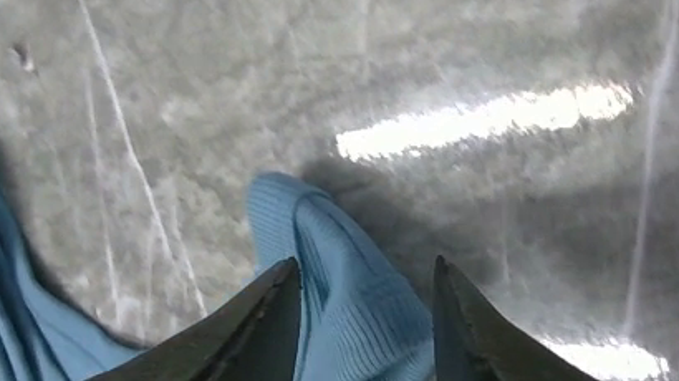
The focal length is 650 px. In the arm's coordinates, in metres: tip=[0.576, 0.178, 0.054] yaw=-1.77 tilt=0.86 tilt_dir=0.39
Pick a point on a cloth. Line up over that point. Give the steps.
Cloth: at (365, 352)
Where the gripper would land: (437, 243)
Gap right in the picture ≈ -0.007 m
Gap up in the picture ≈ -0.024 m
Picture right, in the arm's axes = (cos(yaw), sin(yaw)) = (cos(-1.77), sin(-1.77)) = (-0.198, -0.980)
Picture up, in the arm's axes = (-sin(yaw), cos(yaw)) = (0.980, -0.198)
Move = gap right × picture right + gap up × picture up = -0.007 × (-0.198, -0.980) + (-0.024) × (0.980, -0.198) = (-0.022, 0.012) m
Goal = tip + move = (0.576, 0.178) + (-0.022, 0.012) = (0.554, 0.190) m
Length of the move = √((-0.022)² + 0.012²) = 0.025 m
Lined up to begin with (within 0.02 m)? 0.025 ≥ 0.02, so no
